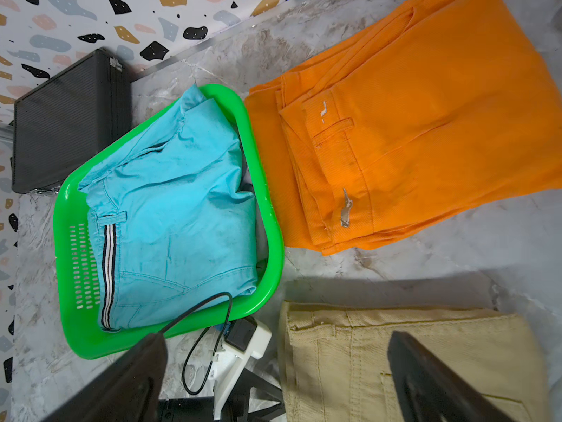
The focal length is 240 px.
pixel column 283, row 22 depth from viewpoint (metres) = 0.374
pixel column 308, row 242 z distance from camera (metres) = 0.294
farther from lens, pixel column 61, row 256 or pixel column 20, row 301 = pixel column 20, row 301
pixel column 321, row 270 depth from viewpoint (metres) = 0.322
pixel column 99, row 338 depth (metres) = 0.343
